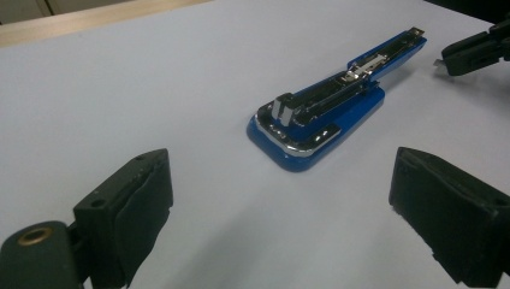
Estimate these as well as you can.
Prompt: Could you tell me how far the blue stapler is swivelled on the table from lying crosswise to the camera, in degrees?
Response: approx. 41°

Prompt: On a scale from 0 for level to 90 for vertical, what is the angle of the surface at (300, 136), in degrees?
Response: approx. 10°

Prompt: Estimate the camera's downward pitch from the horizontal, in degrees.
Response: approx. 48°

